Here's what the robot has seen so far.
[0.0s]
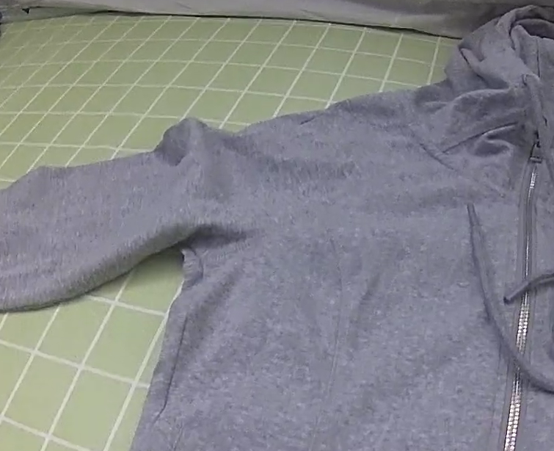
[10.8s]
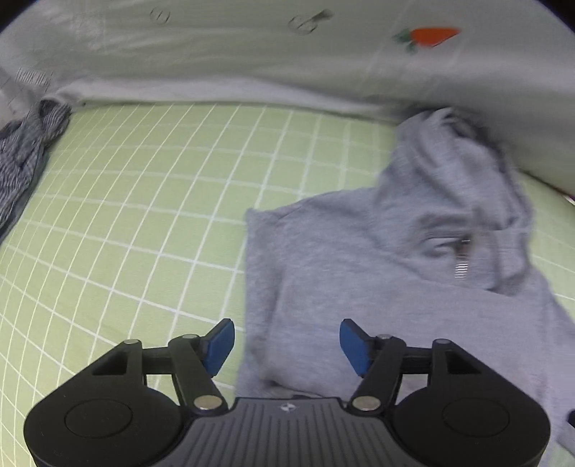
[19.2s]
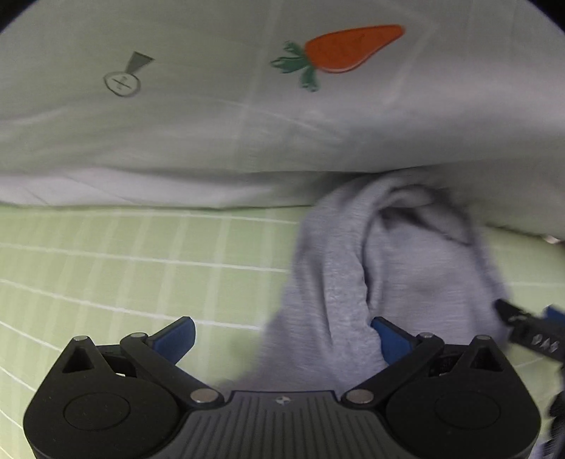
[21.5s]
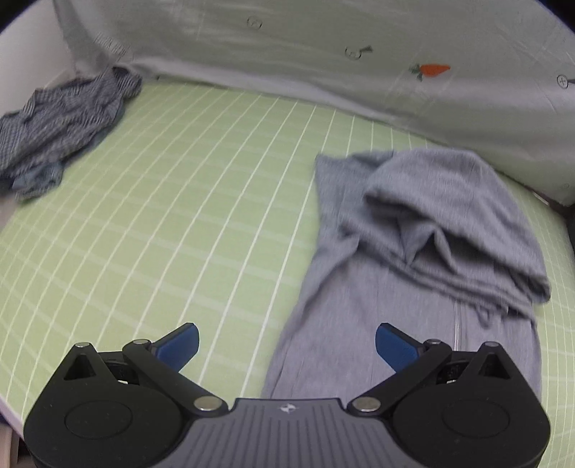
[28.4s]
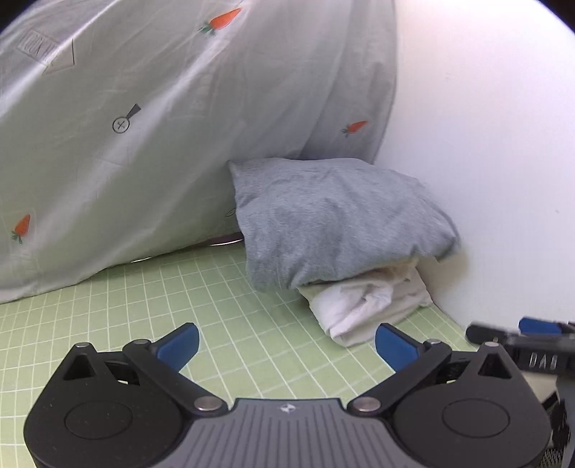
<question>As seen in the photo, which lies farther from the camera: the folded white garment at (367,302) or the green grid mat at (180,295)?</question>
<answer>the green grid mat</answer>
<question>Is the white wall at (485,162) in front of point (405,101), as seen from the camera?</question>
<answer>yes</answer>
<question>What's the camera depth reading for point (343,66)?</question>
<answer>16.2 inches</answer>
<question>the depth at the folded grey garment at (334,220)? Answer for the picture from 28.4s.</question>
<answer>14.8 inches</answer>
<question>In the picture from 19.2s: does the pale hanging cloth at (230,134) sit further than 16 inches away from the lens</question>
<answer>no</answer>
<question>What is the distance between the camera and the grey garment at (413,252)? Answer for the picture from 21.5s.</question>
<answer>10.2 inches</answer>
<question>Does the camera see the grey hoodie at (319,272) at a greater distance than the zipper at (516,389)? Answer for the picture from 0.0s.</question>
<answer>yes</answer>
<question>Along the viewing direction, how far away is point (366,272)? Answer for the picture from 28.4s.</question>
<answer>15.8 inches</answer>
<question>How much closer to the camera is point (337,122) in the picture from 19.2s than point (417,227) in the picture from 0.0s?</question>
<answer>7.7 inches</answer>
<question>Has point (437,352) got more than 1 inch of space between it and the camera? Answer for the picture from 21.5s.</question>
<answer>yes</answer>
